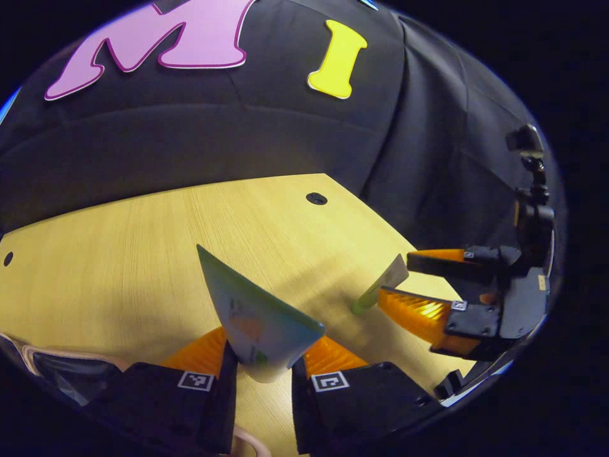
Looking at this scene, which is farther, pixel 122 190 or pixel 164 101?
pixel 122 190

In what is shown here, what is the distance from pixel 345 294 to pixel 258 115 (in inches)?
16.34

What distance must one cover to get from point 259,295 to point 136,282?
0.916ft

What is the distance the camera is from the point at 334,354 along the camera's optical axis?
96mm

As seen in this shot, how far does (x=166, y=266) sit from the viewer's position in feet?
0.84

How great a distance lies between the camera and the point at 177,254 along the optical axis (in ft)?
0.92

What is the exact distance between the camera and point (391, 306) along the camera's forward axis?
0.540 feet

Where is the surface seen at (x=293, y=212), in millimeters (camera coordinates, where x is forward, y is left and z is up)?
(441, 24, 40)

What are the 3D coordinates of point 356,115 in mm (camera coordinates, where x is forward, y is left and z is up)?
(474, -161, 353)

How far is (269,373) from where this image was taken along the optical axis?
90 mm

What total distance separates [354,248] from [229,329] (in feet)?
1.12

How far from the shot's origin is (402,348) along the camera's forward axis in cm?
23.6

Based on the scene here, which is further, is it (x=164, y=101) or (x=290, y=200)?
(x=290, y=200)

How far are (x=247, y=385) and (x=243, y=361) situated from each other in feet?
0.44

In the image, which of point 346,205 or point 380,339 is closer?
point 380,339

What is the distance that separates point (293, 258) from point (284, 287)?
0.224 ft

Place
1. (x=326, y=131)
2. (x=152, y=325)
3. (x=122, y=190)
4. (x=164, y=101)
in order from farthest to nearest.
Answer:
(x=326, y=131) > (x=122, y=190) > (x=164, y=101) > (x=152, y=325)

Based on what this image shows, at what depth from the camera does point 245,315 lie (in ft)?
0.24

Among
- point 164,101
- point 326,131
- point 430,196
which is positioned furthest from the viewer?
point 430,196

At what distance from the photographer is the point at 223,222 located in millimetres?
364

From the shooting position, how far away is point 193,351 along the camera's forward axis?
0.268 feet

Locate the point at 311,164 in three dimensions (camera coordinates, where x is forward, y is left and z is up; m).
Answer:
(0.562, -0.027, 0.208)

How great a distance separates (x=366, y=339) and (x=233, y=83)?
52.4 cm
